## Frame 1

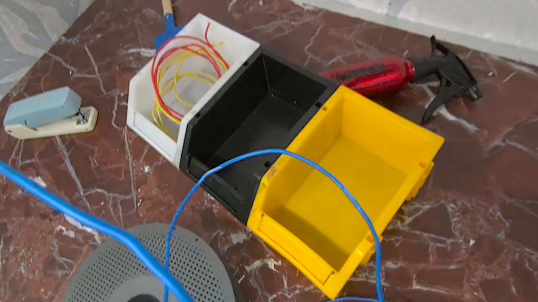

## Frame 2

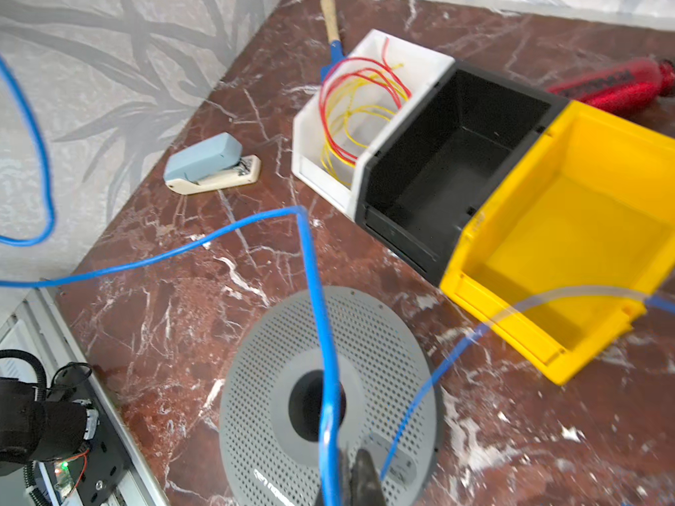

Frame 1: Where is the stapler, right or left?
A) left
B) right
A
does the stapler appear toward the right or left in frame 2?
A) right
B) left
B
